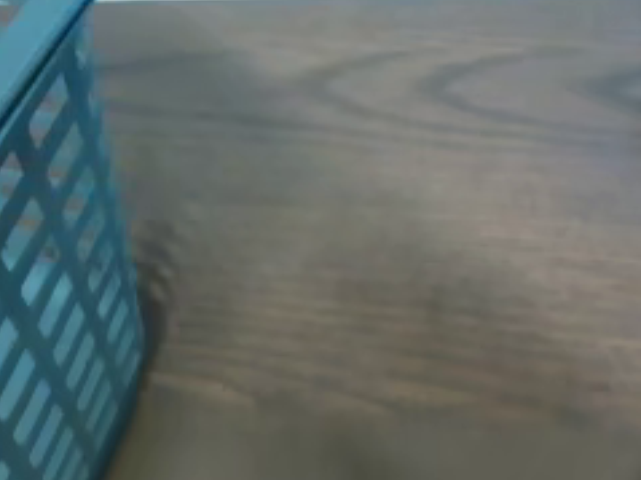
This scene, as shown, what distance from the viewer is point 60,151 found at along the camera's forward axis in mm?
308

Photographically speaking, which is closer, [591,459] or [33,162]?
[33,162]

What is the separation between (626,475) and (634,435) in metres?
0.02

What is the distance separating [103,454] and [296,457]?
0.337ft

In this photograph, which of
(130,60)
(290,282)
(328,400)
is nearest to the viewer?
(328,400)

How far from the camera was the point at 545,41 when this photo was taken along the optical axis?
0.64 metres

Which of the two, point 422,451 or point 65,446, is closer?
point 65,446

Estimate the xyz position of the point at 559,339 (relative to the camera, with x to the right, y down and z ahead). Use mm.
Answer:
(131, 56, 495)

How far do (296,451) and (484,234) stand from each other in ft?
0.59

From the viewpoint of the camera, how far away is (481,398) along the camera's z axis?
476 millimetres

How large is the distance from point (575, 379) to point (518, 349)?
33 millimetres

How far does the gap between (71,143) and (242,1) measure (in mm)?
406

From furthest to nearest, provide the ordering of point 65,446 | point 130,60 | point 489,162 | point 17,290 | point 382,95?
point 130,60 → point 382,95 → point 489,162 → point 65,446 → point 17,290

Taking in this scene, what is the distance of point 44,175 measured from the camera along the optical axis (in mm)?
296

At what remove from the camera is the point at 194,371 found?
19.53 inches

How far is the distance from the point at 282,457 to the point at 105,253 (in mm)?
161

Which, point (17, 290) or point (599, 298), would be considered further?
point (599, 298)

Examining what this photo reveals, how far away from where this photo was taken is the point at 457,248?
0.54 metres

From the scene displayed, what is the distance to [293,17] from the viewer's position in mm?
676

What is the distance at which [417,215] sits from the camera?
1.817 feet

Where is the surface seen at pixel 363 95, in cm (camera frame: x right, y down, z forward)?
(2.8, -9.9, 62.1)

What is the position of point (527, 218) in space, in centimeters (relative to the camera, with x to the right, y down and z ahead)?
(12.3, -1.2, 54.7)

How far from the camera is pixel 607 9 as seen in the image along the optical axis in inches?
25.73
